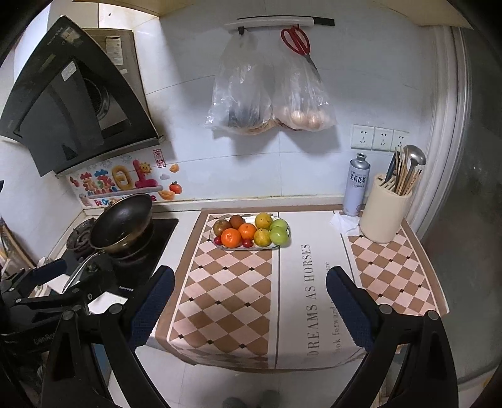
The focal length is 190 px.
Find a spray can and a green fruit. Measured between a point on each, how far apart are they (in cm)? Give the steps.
Spray can: at (360, 167), depth ≈ 57.0 cm
Green fruit: at (278, 234), depth ≈ 57.1 cm
Offset across the image ≈ 36.2 cm
Depth offset = 57.1 − 57.0 = 0.1 cm
Distance = √(offset across the image² + depth offset²) = √(36.2² + 0.1²) = 36.2 cm
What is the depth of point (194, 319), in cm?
45.4
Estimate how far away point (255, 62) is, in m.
0.398
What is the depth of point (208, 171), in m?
0.723
